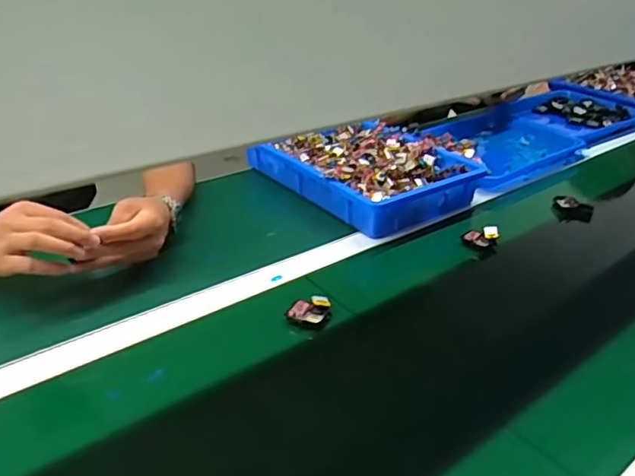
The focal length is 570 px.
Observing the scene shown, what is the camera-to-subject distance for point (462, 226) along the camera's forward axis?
79.6 cm

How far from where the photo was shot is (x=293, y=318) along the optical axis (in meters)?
0.634

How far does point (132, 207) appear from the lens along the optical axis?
701 millimetres

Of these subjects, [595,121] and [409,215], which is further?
[595,121]

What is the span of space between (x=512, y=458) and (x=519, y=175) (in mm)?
622

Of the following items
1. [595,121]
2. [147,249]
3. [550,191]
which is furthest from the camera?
[550,191]

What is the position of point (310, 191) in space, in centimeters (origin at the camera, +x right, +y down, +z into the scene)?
(-1.0, -7.1, 86.5)

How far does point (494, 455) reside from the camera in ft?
1.577

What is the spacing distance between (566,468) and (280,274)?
0.382 meters

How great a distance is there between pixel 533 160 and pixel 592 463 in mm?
716

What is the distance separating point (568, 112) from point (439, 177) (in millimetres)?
590

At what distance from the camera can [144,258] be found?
0.695 meters

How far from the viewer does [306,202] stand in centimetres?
88.2

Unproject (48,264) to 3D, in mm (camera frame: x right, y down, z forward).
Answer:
(-278, 28, 606)

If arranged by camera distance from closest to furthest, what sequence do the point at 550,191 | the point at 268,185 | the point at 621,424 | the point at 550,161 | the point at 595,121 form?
1. the point at 621,424
2. the point at 268,185
3. the point at 550,161
4. the point at 595,121
5. the point at 550,191

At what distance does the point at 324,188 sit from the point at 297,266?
158 millimetres

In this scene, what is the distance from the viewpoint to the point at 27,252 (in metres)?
0.612

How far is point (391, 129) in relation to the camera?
1016 millimetres

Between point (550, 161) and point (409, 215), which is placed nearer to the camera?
point (409, 215)

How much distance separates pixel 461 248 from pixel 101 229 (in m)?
0.467

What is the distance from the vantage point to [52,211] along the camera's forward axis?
62.2 cm

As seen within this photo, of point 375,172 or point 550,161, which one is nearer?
point 375,172

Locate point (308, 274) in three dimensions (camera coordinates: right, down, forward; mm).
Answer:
(-11, 45, 705)
